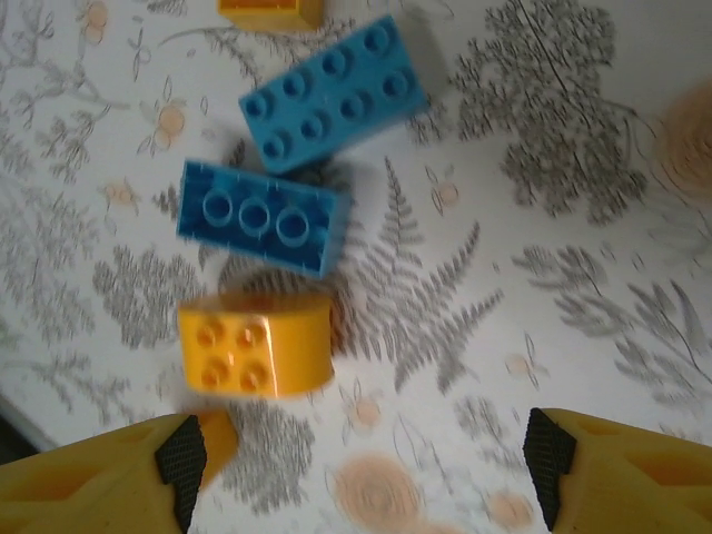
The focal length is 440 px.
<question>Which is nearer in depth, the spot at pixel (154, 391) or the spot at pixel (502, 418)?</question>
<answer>spot at pixel (502, 418)</answer>
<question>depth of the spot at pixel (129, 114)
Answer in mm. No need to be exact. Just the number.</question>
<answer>197</answer>
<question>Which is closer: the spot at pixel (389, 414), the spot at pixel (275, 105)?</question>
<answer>spot at pixel (275, 105)</answer>
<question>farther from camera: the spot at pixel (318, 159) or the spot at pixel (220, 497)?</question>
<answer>spot at pixel (220, 497)</answer>
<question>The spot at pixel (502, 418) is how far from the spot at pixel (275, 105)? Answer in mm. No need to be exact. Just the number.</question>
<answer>152</answer>
